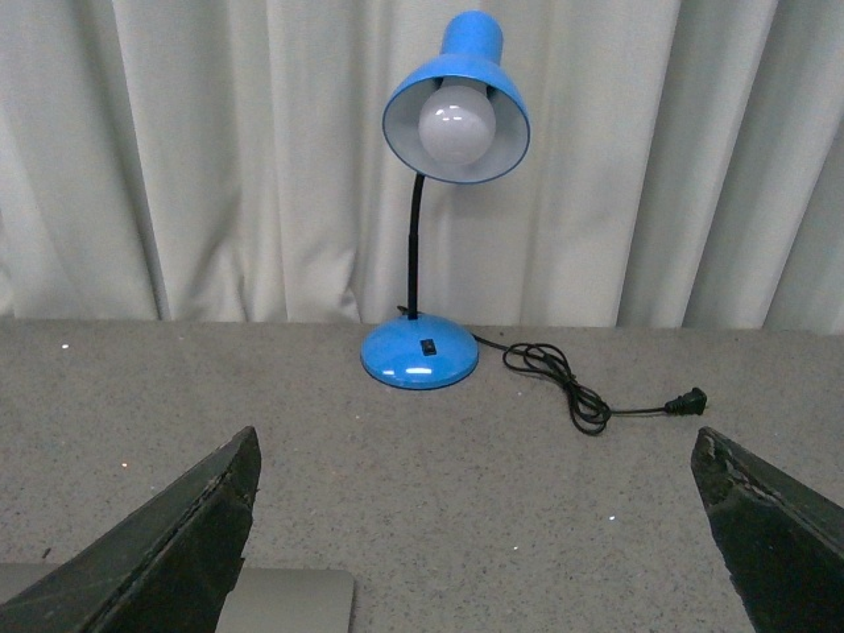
1. Along the line the hand is pointing, how far ahead of the fingertips does the laptop located at (298, 602) lie?
13.5 centimetres
2. State the lateral offset of the laptop located at (298, 602) with respect to the gripper tips.
9.3 centimetres to the left
